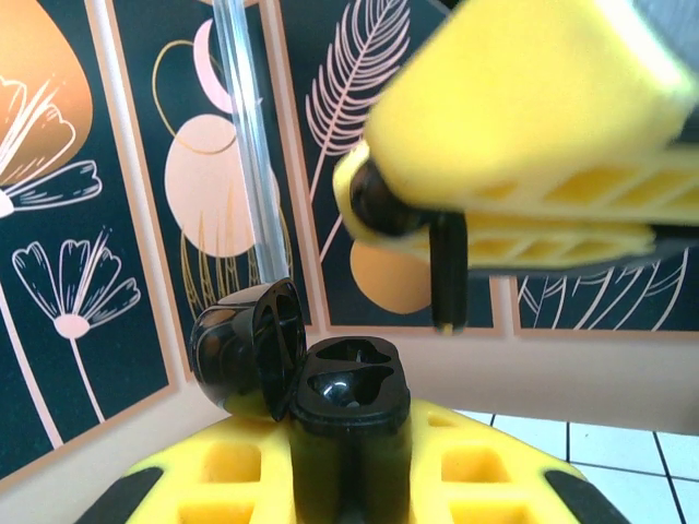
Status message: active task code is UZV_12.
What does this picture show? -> Yellow gripper parts surround a glossy black case and a small black stemmed item, in front of dark panels decorated with plant designs.
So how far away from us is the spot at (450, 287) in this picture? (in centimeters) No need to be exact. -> From where the picture was taken, the spot at (450, 287) is about 7 cm away.
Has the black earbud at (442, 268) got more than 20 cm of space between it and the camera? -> no
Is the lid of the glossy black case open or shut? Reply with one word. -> Open
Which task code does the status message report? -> UZV_12
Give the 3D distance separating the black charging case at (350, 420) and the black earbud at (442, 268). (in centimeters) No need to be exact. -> The distance of the black charging case at (350, 420) from the black earbud at (442, 268) is about 3 cm.
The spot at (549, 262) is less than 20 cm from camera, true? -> yes
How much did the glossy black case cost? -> The photo can't tell.
